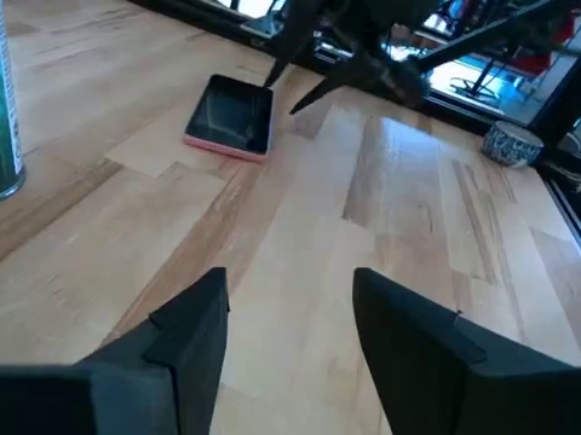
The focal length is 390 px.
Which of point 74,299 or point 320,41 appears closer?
point 74,299

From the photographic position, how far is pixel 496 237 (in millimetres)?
362

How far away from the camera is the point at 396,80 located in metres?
0.349

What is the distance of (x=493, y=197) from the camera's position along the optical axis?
1.398 feet

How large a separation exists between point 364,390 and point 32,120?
0.296m

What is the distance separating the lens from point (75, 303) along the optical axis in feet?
0.597

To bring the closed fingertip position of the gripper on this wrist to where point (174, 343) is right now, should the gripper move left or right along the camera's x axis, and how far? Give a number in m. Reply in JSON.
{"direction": "left", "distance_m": 0.020}

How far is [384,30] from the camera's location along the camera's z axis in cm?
32.5

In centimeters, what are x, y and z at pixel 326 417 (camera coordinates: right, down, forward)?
(1.6, 9.2, 18.1)

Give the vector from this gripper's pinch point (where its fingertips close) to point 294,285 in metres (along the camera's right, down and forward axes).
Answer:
(0.001, 0.021, 0.129)

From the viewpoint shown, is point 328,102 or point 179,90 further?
point 328,102

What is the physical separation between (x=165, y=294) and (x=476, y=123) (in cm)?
51.0

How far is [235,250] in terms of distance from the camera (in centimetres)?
24.5

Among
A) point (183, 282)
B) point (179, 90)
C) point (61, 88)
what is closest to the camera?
point (183, 282)

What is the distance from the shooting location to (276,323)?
21.3cm

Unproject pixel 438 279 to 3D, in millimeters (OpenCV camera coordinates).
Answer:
(105, 45, 288)

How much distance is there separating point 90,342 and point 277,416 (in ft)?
0.298

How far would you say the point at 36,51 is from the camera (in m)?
0.369

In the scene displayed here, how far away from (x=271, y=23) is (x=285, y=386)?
0.564 meters

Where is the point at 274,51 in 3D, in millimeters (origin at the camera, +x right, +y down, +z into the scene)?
(-25, -243, 573)

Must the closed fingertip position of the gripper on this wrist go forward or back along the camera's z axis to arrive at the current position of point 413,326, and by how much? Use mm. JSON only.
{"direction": "back", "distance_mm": 35}

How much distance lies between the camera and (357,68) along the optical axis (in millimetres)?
344

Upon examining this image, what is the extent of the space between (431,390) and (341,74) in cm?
32.1

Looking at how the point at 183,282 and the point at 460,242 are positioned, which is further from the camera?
the point at 460,242

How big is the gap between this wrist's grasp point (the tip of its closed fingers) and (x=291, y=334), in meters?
0.109

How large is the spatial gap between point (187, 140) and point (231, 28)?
0.332m

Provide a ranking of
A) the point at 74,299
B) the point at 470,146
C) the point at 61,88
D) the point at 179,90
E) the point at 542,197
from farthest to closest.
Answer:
the point at 470,146, the point at 542,197, the point at 179,90, the point at 61,88, the point at 74,299
